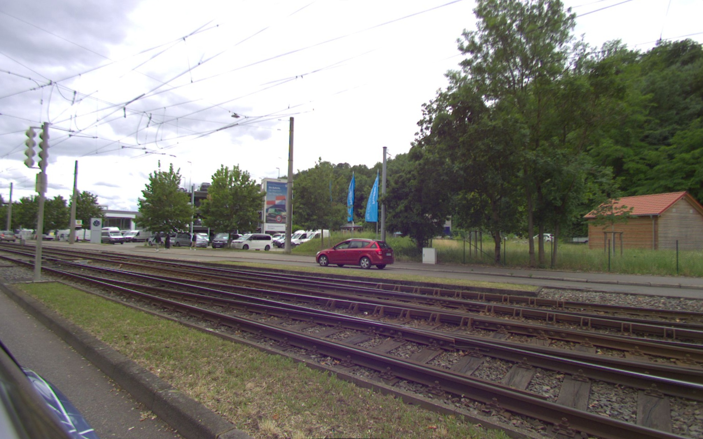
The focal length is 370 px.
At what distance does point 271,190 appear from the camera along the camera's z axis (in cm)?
6383

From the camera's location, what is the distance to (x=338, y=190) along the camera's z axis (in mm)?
29205

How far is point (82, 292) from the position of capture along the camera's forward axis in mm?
8743

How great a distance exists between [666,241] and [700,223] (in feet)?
13.2

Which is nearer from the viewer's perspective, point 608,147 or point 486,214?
point 486,214

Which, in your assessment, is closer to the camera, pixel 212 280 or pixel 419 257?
pixel 212 280

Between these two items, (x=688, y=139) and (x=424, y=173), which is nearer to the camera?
(x=424, y=173)

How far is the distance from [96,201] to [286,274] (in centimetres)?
5860

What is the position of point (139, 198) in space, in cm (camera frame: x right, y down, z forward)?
(-2470, -230, 4362)

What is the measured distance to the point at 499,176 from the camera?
16999 mm

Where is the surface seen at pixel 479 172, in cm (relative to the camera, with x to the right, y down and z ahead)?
(718, -238, 1970)

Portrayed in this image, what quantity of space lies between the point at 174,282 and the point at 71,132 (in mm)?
10134

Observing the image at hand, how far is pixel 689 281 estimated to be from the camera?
1427cm

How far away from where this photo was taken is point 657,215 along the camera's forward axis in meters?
27.5

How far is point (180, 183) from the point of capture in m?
44.7

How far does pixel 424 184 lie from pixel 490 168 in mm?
4440

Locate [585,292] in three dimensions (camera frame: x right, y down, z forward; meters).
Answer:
(6.47, 1.96, 9.86)

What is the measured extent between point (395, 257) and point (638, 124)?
59447 millimetres

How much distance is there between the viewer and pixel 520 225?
21196 millimetres

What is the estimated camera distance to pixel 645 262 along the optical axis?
17711 millimetres

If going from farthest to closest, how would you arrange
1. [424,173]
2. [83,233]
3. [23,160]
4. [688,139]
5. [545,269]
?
[83,233] → [688,139] → [424,173] → [545,269] → [23,160]

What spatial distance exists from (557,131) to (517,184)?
15.0 ft

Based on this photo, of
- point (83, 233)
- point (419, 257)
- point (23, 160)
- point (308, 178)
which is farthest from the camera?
point (83, 233)
